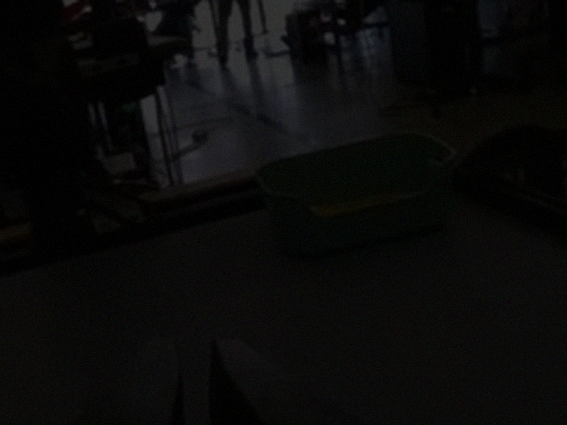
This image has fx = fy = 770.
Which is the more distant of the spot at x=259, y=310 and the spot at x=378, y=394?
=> the spot at x=259, y=310
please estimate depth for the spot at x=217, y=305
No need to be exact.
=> 589mm
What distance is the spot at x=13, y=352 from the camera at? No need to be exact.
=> 555mm
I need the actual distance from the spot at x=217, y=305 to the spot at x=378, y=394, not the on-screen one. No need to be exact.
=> 178mm
